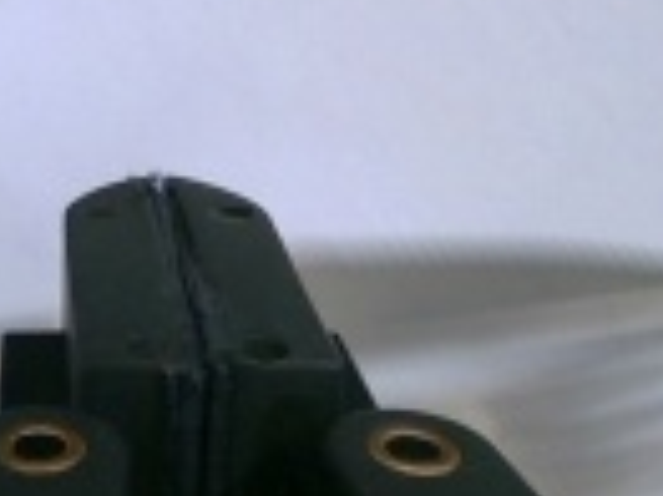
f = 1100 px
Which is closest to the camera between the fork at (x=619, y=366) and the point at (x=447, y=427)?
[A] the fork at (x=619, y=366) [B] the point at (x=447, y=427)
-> B
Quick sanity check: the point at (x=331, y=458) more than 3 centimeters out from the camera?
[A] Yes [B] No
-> A
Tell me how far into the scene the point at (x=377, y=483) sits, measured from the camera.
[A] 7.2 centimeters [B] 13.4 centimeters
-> A
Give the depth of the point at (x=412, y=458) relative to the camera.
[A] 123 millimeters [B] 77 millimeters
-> B
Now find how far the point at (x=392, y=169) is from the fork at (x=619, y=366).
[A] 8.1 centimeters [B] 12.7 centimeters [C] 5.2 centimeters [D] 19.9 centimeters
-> C
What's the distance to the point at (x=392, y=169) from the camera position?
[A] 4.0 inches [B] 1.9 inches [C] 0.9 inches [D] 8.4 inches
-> D
